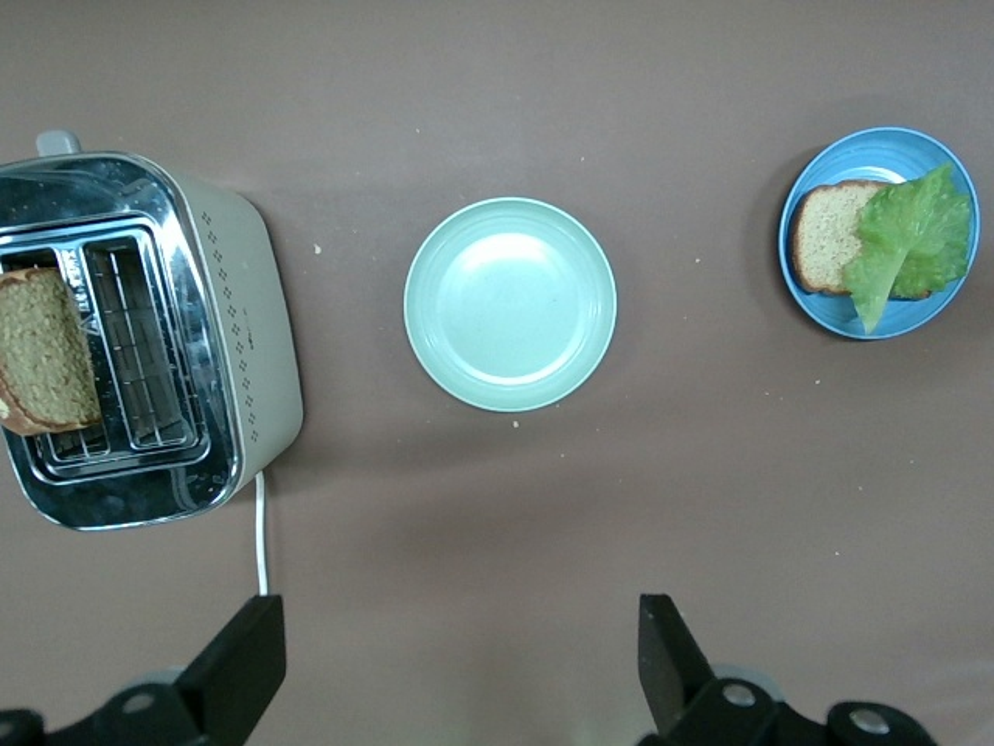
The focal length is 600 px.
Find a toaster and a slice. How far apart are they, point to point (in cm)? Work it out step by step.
Toaster: pixel (160, 252), depth ≈ 38.6 cm
Slice: pixel (47, 369), depth ≈ 38.2 cm
Offset across the image ≈ 10.3 cm
Depth offset = 38.6 - 38.2 = 0.4 cm
Distance = √(offset across the image² + depth offset²) = √(10.3² + 0.4²) = 10.3 cm
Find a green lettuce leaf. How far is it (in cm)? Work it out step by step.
Location: (912, 229)
Opposite edges: (877, 195), (934, 291)
Size in pixels = √((934 - 877)² + (291 - 195)²) = 112 px
Physical size ≈ 10.8 cm
Distance from the camera = focal length · physical size / size in pixels = 600 · 10.8 / 112 = 57.9 cm
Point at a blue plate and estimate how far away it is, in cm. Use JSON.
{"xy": [886, 154], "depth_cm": 57.3}
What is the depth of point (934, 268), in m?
0.560
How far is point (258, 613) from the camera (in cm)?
13.7
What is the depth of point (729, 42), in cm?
55.7
